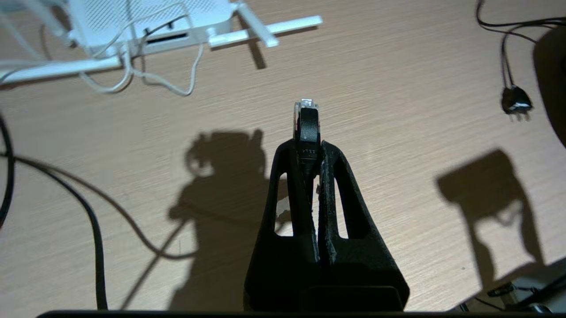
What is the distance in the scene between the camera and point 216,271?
334 millimetres

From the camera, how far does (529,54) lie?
48.0 cm

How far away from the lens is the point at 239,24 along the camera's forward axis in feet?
1.448

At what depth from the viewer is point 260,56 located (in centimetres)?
43.5

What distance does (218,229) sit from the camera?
1.146 ft

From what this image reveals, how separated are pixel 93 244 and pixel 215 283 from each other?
0.148m

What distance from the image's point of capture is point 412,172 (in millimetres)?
399

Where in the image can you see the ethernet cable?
(307, 128)

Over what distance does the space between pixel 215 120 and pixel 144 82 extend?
11.5 centimetres

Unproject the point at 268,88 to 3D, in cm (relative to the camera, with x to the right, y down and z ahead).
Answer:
(-2.2, -10.7, 41.8)

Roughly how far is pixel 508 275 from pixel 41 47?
0.683m

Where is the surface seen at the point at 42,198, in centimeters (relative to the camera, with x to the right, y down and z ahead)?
(-28.6, 4.3, 33.9)

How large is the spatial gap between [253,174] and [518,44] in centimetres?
50.3

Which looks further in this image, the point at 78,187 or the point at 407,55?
the point at 407,55

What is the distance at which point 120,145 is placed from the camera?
1.209ft

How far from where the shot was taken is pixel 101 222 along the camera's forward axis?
1.111ft
